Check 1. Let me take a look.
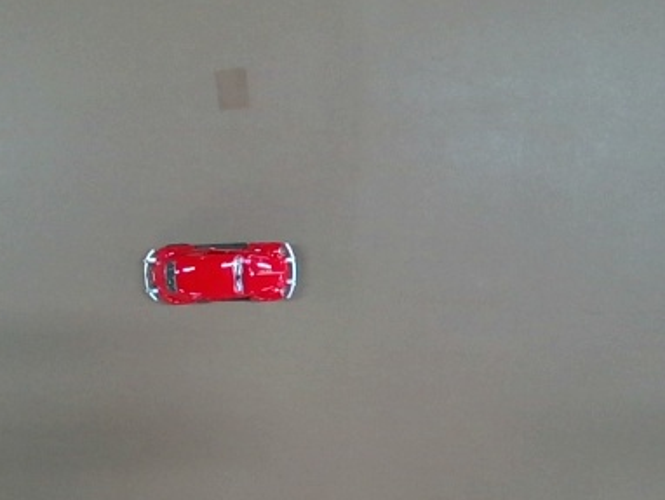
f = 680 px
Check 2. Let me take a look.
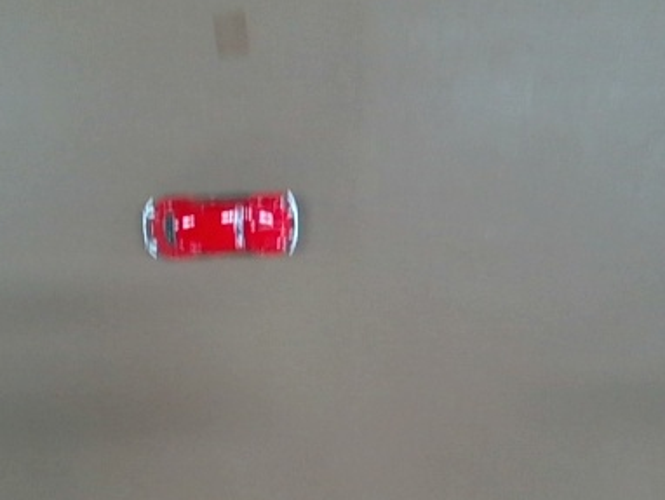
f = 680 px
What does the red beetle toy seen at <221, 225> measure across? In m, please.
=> 0.042 m
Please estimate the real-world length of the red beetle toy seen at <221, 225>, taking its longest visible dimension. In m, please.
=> 0.118 m
